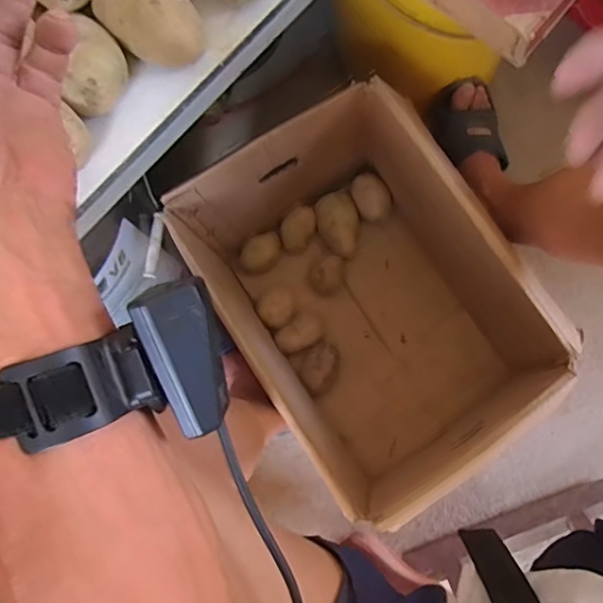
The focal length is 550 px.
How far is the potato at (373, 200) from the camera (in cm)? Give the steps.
Edge pixels: (361, 173), (383, 221)
True size ~ 7.8 cm
Apparent size = sqrt((383 - 361)**2 + (221 - 173)**2) = 53 px
Distance from the camera = focal length * true size / apparent size = 550 * 7.8 / 53 = 80.9 cm
